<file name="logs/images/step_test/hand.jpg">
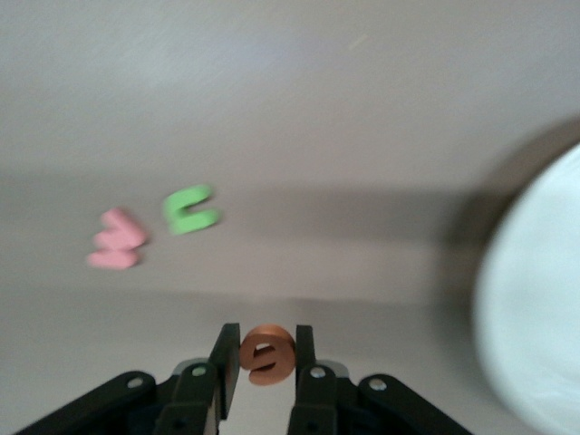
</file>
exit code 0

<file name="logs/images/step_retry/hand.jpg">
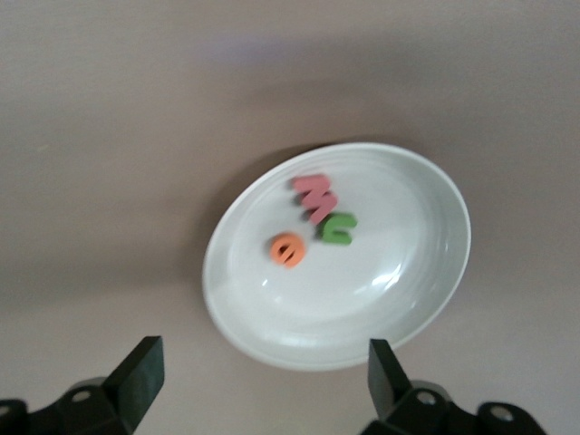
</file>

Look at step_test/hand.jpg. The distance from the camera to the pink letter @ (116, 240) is 199 mm.
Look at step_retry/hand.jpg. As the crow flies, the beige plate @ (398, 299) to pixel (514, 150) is 148 mm.
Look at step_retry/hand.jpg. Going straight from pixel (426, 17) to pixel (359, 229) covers 144 mm.
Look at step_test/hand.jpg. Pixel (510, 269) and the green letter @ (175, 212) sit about 187 mm from each other.
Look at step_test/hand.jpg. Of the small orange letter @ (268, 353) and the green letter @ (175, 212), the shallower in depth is the small orange letter.
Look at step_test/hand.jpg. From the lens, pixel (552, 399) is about 206 mm away.
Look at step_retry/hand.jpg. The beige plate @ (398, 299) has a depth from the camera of 301 mm.
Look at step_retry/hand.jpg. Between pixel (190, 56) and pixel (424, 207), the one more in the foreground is pixel (190, 56).
